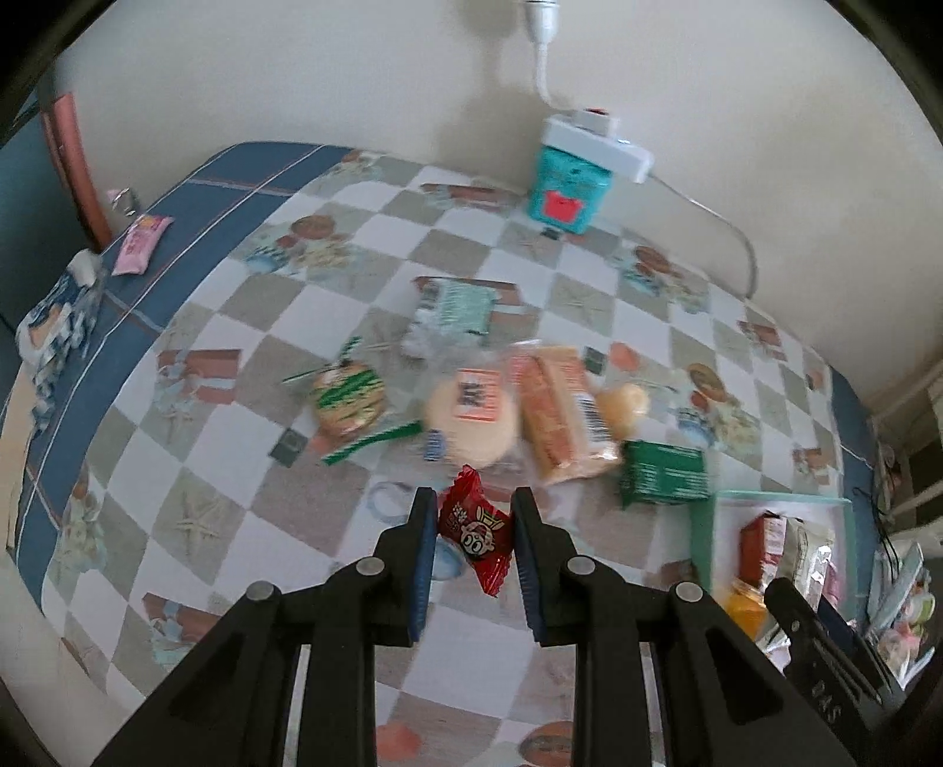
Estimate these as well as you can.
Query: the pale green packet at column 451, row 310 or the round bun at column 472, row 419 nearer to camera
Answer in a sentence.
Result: Looking at the pale green packet at column 451, row 310 and the round bun at column 472, row 419, the camera sits closer to the round bun.
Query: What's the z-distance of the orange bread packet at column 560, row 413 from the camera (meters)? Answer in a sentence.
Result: From the lens, the orange bread packet at column 560, row 413 is about 0.228 m away.
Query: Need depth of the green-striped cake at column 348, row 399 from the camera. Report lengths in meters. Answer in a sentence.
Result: The distance from the camera to the green-striped cake at column 348, row 399 is 0.220 m.
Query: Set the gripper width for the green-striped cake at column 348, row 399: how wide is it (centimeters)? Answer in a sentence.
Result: The estimated width of the green-striped cake at column 348, row 399 is 4.9 cm.
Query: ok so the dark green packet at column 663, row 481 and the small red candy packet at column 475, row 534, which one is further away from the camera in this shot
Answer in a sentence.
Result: Seen from the camera, of the dark green packet at column 663, row 481 and the small red candy packet at column 475, row 534 the further one is the dark green packet.
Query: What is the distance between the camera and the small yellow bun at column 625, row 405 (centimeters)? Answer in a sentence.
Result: The camera sees the small yellow bun at column 625, row 405 at a depth of 23.7 cm.
